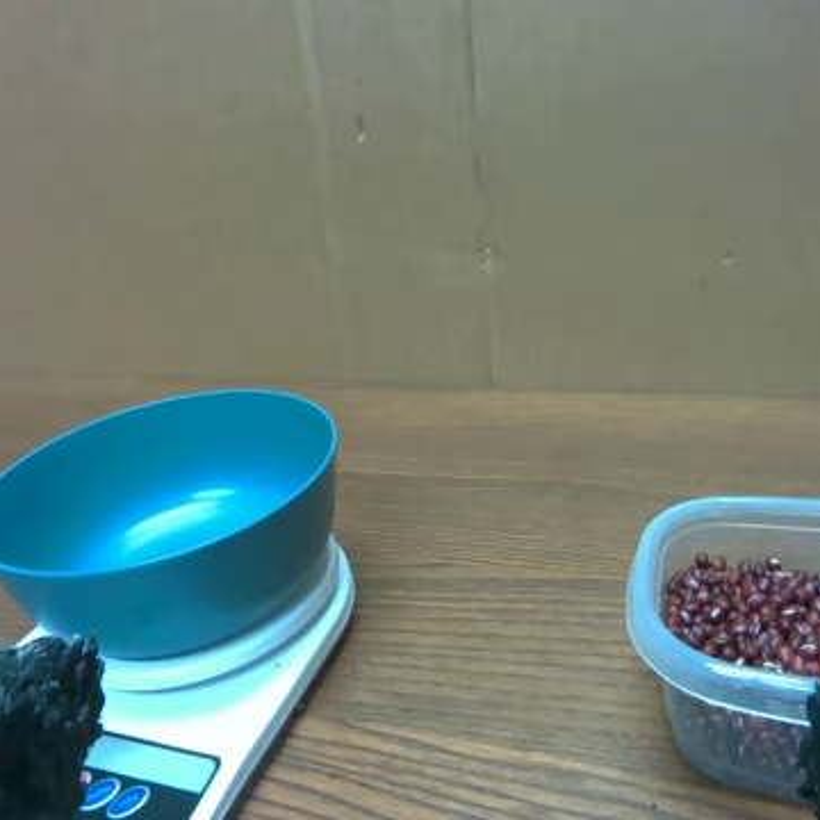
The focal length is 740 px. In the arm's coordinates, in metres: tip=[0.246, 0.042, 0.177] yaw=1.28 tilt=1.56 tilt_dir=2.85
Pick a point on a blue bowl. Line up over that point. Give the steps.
Blue bowl: at (160, 513)
Where the gripper would land: below the image
Gap right in the image ~ -0.187 m
Gap up in the image ~ 0.280 m
Image right, in the arm's axes = (cos(yaw), sin(yaw)) = (cos(1.28), sin(1.28)) = (0.287, 0.958)
Image up, in the arm's axes = (-sin(yaw), cos(yaw)) = (-0.958, 0.287)
Move = gap right * image right + gap up * image up = -0.187 * (0.287, 0.958) + 0.280 * (-0.958, 0.287) = (-0.322, -0.099) m
Target = tip + move = (0.246, 0.042) + (-0.322, -0.099) = (-0.076, -0.057) m
Distance to move = sqrt((-0.322)**2 + (-0.099)**2) = 0.337 m
Lined up already (within 0.02 m)? 0.337 >= 0.02, so no
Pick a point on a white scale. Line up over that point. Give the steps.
White scale: at (210, 718)
Where the gripper would land: below the image
Gap right in the image ~ -0.122 m
Gap up in the image ~ 0.154 m
Image right, in the arm's axes = (cos(yaw), sin(yaw)) = (cos(1.28), sin(1.28)) = (0.287, 0.958)
Image up, in the arm's axes = (-sin(yaw), cos(yaw)) = (-0.958, 0.287)
Move = gap right * image right + gap up * image up = -0.122 * (0.287, 0.958) + 0.154 * (-0.958, 0.287) = (-0.183, -0.073) m
Target = tip + move = (0.246, 0.042) + (-0.183, -0.073) = (0.063, -0.031) m
Distance to move = sqrt((-0.183)**2 + (-0.073)**2) = 0.197 m
Lined up already (within 0.02 m)? 0.197 >= 0.02, so no
